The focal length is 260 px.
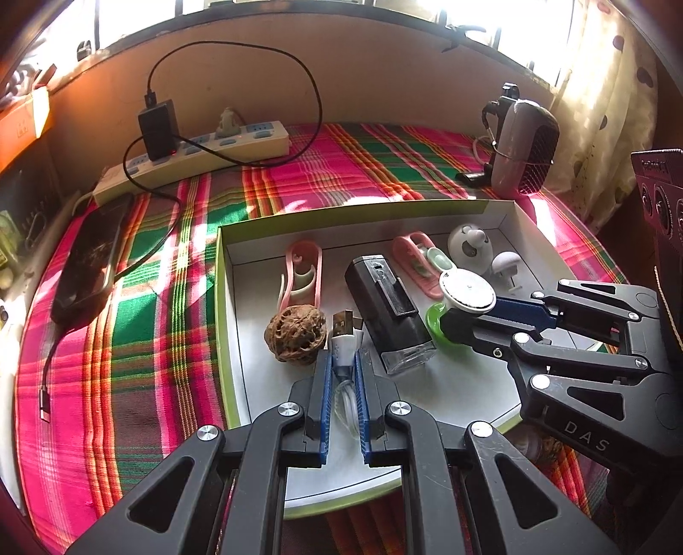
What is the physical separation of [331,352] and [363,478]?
63 millimetres

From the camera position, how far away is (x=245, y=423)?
97 millimetres

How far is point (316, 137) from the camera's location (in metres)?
0.32

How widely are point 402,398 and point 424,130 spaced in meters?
0.46

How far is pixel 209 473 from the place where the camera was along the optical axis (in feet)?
0.16

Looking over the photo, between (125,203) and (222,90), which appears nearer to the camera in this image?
(125,203)

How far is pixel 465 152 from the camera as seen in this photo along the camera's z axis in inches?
14.00

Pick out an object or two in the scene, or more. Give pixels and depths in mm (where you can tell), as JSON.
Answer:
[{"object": "plaid-covered tabletop", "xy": [141, 341], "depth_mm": 126}, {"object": "USB cable", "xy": [343, 337]}]

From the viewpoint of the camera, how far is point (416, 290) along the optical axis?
0.17 m

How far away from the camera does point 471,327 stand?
118mm

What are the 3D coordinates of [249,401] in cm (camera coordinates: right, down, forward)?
(-4.5, 5.4, 11.4)

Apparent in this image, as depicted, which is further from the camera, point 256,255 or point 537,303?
point 256,255

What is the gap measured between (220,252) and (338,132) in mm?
304

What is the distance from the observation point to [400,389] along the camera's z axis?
4.98 inches

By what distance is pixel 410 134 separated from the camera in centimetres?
36.9

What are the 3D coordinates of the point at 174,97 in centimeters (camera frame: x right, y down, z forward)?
(-23.9, -27.5, 24.2)

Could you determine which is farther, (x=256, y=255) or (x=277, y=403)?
(x=256, y=255)

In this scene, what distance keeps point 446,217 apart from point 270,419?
0.595 ft
